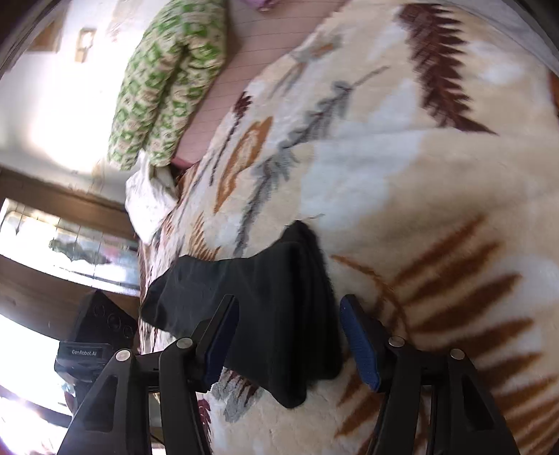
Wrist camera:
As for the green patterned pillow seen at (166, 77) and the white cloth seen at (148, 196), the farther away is the white cloth.
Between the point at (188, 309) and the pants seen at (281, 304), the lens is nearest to the pants seen at (281, 304).
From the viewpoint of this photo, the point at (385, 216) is 11 centimetres away.
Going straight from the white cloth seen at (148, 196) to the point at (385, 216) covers 75 centimetres.
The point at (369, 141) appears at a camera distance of 13 centimetres.
